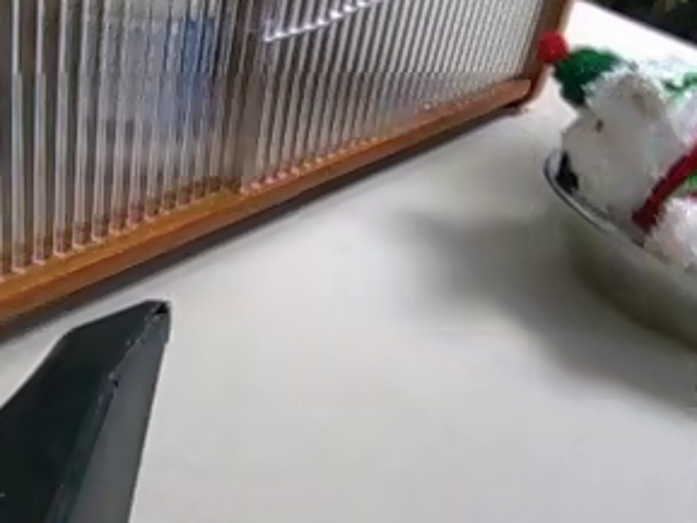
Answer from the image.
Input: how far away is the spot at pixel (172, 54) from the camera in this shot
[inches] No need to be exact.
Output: Maybe 12 inches.
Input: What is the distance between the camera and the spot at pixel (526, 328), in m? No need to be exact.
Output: Estimated at 0.35 meters.
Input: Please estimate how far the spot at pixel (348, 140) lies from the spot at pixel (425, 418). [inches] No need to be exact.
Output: roughly 6 inches
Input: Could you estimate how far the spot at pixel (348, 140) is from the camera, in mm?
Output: Looks like 405 millimeters.
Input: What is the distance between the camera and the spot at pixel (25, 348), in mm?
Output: Looks like 290 millimeters.
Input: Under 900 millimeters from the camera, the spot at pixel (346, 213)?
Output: yes
